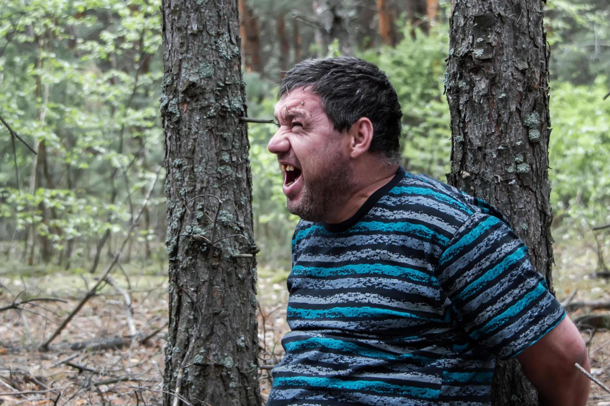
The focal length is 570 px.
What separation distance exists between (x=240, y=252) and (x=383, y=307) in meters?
1.34

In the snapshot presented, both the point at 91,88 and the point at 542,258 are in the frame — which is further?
the point at 91,88

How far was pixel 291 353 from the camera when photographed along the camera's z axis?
214 centimetres

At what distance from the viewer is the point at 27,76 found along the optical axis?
1102 centimetres

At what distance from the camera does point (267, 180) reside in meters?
10.4

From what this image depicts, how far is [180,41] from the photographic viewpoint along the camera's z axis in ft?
10.1

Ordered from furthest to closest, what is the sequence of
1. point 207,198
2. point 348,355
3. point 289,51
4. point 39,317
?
point 289,51 → point 39,317 → point 207,198 → point 348,355

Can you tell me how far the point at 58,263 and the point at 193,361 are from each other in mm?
10309

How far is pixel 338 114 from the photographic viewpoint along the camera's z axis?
2104mm

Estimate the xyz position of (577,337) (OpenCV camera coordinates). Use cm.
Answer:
(87, 43, 183)

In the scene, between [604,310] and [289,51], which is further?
[289,51]

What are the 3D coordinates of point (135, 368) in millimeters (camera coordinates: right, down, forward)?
(-1452, 1410, 4910)

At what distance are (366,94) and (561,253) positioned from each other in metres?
8.58

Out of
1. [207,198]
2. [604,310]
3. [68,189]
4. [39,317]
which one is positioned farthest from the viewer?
[68,189]

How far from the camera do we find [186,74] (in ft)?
10.1

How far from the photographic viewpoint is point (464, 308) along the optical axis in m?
1.83

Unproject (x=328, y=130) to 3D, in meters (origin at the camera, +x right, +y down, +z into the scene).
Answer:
(0.09, -0.27, 2.11)

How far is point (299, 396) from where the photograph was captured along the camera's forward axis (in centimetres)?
203

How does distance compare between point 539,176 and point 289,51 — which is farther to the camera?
point 289,51

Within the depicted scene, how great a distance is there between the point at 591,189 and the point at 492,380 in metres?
7.11

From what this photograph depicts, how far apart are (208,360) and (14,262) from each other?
10483mm

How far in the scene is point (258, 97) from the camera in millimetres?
12750

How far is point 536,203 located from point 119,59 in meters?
13.5
